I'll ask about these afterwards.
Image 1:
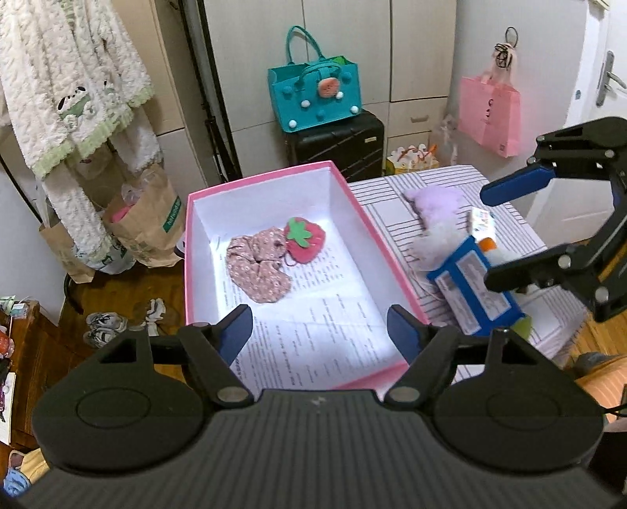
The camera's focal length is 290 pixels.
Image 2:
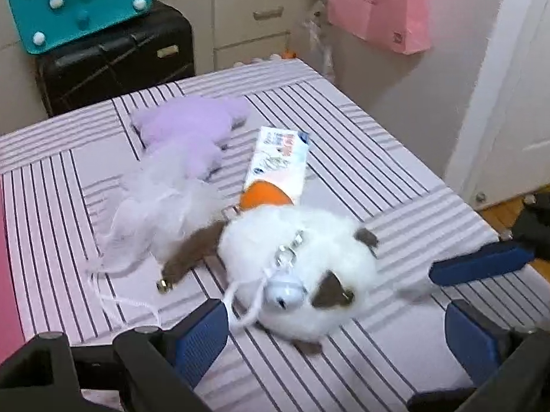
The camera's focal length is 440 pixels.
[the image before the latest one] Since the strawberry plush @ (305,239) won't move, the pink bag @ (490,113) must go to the left in the image to meet it.
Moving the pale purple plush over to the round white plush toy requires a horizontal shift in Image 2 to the right.
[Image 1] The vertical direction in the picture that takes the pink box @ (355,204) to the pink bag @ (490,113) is up.
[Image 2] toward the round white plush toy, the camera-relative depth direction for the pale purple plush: closer
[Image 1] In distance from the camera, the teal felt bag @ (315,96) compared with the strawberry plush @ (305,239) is farther.
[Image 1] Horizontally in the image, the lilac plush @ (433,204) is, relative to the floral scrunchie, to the right.
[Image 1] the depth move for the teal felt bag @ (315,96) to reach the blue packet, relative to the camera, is closer
